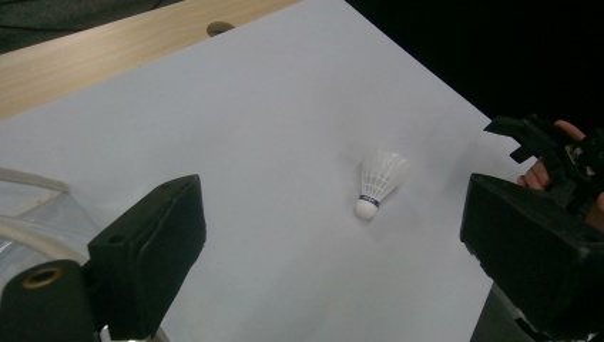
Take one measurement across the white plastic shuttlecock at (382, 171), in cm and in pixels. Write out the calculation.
True size ≈ 7.3 cm
Opposite edges: (356, 202), (397, 154)
Apparent size = √((397 - 356)² + (202 - 154)²) = 63 px
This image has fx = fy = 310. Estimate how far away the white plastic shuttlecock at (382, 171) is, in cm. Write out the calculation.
Distance from the camera = focal length × true size / apparent size = 310 × 7.3 / 63 = 35.9 cm
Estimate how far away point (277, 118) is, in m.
0.401
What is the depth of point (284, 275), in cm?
30.8
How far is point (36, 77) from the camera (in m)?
0.348
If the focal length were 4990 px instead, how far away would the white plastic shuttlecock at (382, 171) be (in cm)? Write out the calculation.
Distance from the camera = focal length × true size / apparent size = 4990 × 7.3 / 63 = 578.2 cm
